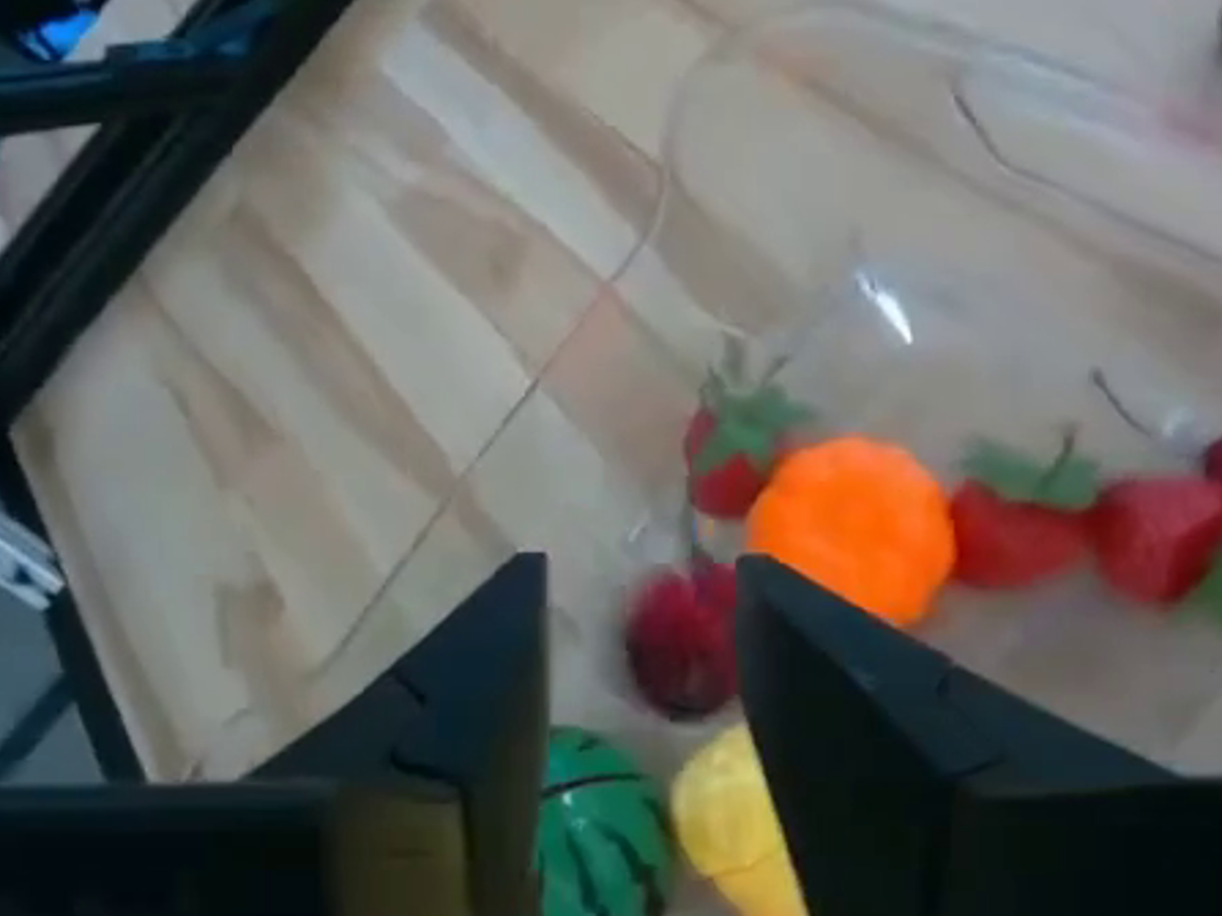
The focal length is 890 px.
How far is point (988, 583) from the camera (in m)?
0.226
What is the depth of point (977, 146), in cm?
27.4
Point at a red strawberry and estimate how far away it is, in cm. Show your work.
Pixel: (1163, 523)
Opposite edges: (1116, 589), (1189, 477)
Apparent size = sqrt((1189 - 1116)**2 + (589 - 477)**2) = 134 px
Real size ~ 3.1 cm
Distance = focal length * real size / apparent size = 890 * 3.1 / 134 = 20.6 cm
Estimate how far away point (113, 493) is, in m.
0.420
